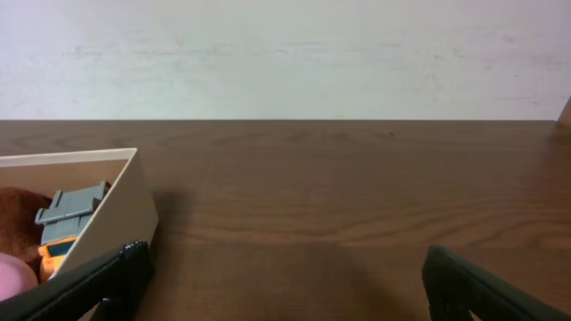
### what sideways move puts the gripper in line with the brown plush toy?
24.7 cm to the left

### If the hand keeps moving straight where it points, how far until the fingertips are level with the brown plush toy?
~15.6 cm

